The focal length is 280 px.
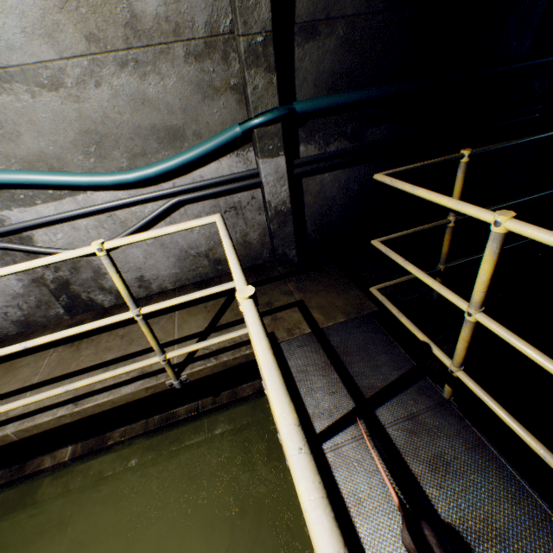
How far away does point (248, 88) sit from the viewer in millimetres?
2359

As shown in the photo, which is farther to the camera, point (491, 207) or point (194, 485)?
point (194, 485)

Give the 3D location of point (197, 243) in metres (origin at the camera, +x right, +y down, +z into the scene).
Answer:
(-0.92, -0.39, 3.21)

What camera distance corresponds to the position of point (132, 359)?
2.51m

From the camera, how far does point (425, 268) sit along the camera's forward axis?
2.96 m

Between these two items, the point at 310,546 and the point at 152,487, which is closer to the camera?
the point at 310,546

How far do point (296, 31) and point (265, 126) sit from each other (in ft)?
2.61

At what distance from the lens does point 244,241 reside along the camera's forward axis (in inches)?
133

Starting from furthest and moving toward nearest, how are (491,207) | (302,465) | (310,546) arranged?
(491,207) → (310,546) → (302,465)

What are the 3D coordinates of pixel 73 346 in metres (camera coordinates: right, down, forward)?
(-2.04, 0.71, 2.79)

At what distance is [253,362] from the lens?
2605 millimetres

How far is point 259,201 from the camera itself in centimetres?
317

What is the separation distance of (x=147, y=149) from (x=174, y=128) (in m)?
0.32

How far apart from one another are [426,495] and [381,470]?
0.25m

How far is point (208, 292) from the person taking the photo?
193 cm

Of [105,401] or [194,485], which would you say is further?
[194,485]

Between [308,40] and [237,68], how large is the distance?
0.69 meters

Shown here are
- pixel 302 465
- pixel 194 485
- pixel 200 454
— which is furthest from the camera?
pixel 200 454

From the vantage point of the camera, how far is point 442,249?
2400mm

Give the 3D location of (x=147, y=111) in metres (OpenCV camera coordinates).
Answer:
(-1.13, -1.45, 2.42)

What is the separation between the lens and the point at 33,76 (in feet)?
6.82

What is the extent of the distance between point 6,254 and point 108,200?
1.13 m

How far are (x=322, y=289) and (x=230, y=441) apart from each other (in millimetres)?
1794
